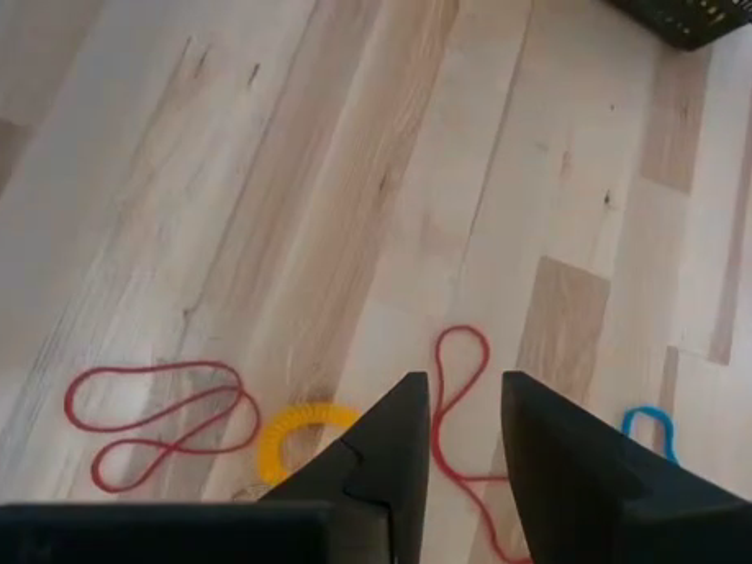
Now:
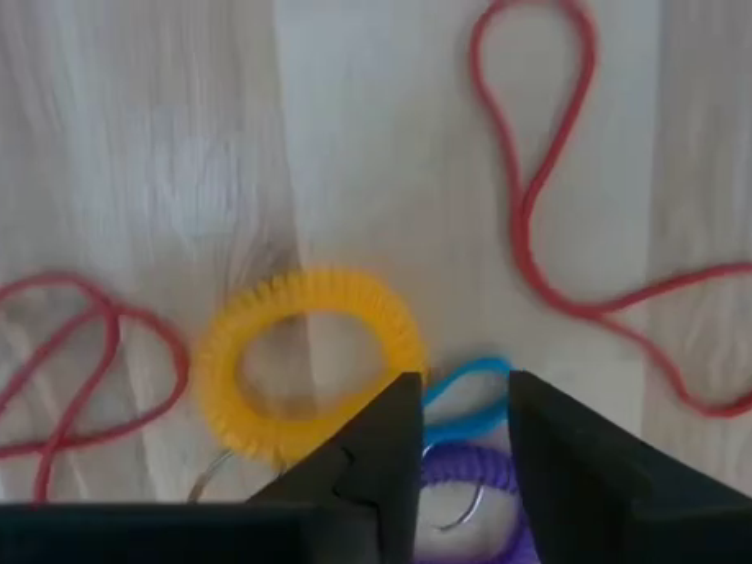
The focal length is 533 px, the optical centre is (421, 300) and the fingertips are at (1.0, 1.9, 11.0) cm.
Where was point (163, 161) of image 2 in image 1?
[295, 335]
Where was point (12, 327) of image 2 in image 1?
[187, 380]
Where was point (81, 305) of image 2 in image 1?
[226, 382]
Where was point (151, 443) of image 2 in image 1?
[217, 465]
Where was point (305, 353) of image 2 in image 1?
[316, 445]
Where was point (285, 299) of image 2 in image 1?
[318, 415]
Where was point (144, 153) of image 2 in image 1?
[289, 328]
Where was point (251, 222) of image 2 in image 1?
[319, 375]
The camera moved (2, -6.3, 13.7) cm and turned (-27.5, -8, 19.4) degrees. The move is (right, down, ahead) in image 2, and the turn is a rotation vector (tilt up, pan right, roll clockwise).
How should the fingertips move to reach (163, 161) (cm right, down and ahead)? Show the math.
In image 1: (295, 335)
Lens distortion: small
With the camera's turn undone = (295, 335) rotated by (27.5, 8, -19.4) degrees = (340, 104)
Shift in x = 340 − 163 = 177 px
Pixels from centre = 340 − 421 = -81 px
Depth = (focal length × move right − pixels from centre × move ahead) ÷ shift = (533 × 2 − (-81) × 13.7) ÷ 177 = (1066 − (-1109.7)) ÷ 177 = 2175.7 ÷ 177 = 12.3 cm
Right of the camera = (x − centre x) × depth ÷ focal length = (163 − 421) × 12.3 ÷ 533 = -6.0 cm
Down from the camera = (y − centre y) × depth ÷ focal length = (161 − 300) × 12.3 ÷ 533 = -3.2 cm
Offset = (right, down, depth) − fingertips = (-6.0, -3.2, 12.3) − (1.0, 1.9, 11.0) = (-7.0, -5.1, 1.3) cm
Between the fingers? no
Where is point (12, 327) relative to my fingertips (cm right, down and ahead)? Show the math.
In image 1: (187, 380)
Lens distortion: small
With the camera's turn undone = (187, 380) rotated by (27.5, 8, -19.4) degrees = (264, 185)
Shift in x = 264 − 12 = 252 px
Pixels from centre = 264 − 421 = -157 px
Depth = (focal length × move right − pixels from centre × move ahead) ÷ shift = (533 × 2 − (-157) × 13.7) ÷ 252 = (1066 − (-2150.9)) ÷ 252 = 3216.9 ÷ 252 = 12.8 cm
Right of the camera ≈ -10.0 cm
Down from the camera ≈ 0.7 cm
Offset = (right, down, depth) − fingertips = (-10.0, 0.7, 12.8) − (1.0, 1.9, 11.0) = (-11.0, -1.2, 1.8) cm
Between the fingers? no
